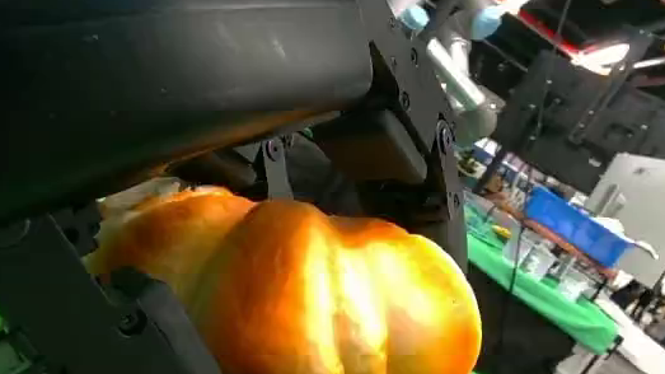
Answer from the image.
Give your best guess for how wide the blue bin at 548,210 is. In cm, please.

Close to 7.1 centimeters.

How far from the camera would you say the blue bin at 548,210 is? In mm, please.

Around 1094 millimeters.

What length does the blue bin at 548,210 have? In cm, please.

I'd put the blue bin at 548,210 at 23.0 centimeters.

